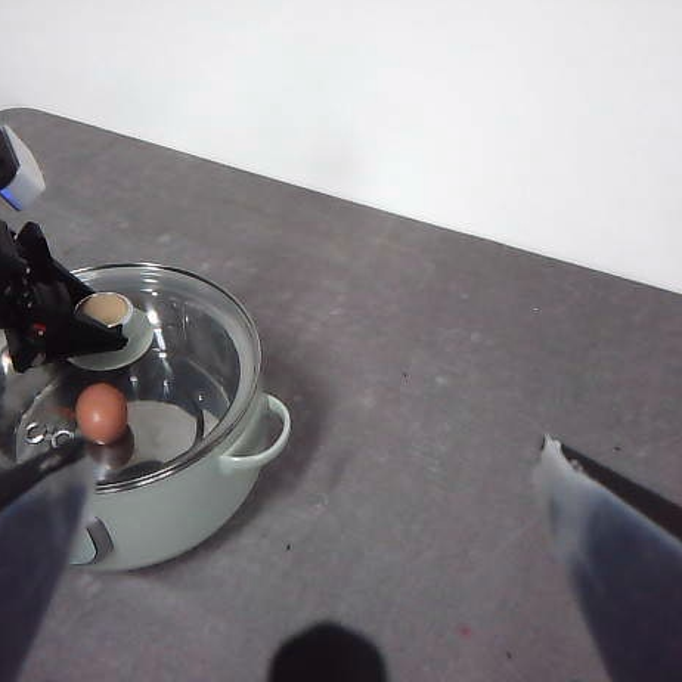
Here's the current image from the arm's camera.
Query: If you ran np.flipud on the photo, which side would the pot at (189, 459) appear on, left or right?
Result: Left.
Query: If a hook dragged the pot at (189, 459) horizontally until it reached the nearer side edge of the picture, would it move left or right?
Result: Left.
